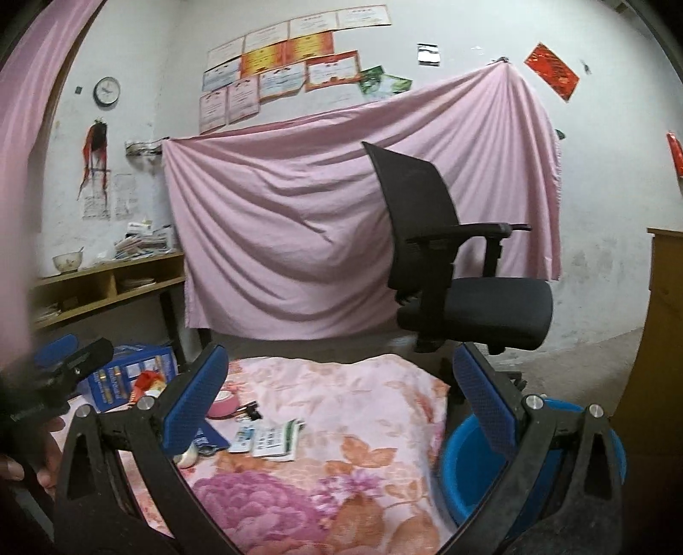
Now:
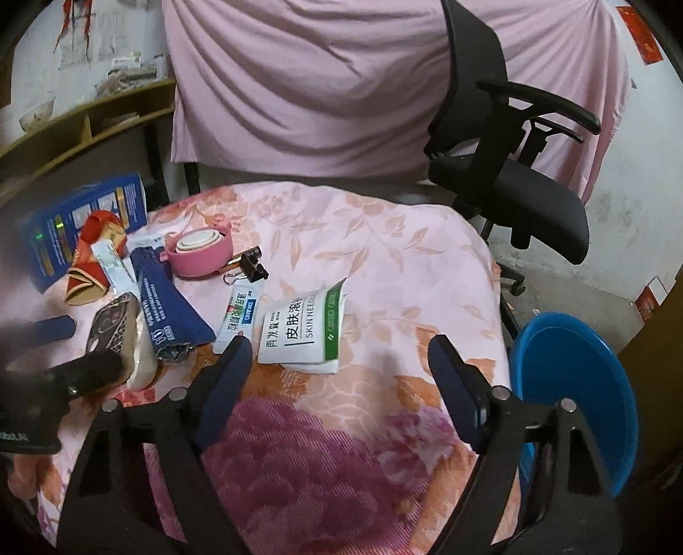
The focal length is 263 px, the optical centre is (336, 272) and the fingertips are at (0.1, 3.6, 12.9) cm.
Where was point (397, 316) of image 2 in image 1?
[333, 432]
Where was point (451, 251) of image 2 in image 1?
[376, 389]
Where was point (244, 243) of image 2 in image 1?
[247, 398]
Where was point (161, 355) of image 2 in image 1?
[199, 450]
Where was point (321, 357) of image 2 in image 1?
[283, 451]
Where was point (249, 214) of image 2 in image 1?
[249, 381]
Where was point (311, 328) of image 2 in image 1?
[279, 438]
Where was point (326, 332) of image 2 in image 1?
[286, 439]
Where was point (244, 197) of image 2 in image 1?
[246, 369]
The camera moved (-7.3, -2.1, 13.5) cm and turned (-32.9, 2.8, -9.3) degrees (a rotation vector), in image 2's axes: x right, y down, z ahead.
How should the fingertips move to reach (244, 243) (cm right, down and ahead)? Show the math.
Match in image 1: (247, 398)
Lens distortion: too large to triangulate
Depth by eye ≈ 22.6 cm
Right of the camera ≈ -8.3 cm
Down from the camera ≈ -2.6 cm
Offset = (right, down, depth) - fingertips = (-8.3, -2.6, 22.6) - (0.1, 3.6, 12.9) = (-8.4, -6.2, 9.7) cm
Between the fingers? no
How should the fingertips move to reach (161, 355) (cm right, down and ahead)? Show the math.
Match in image 1: (199, 450)
Lens distortion: too large to triangulate
Depth by eye ≈ 11.8 cm
Right of the camera ≈ -9.9 cm
Down from the camera ≈ 4.7 cm
Offset = (right, down, depth) - fingertips = (-9.9, 4.7, 11.8) - (0.1, 3.6, 12.9) = (-10.0, 1.1, -1.1) cm
Between the fingers? no
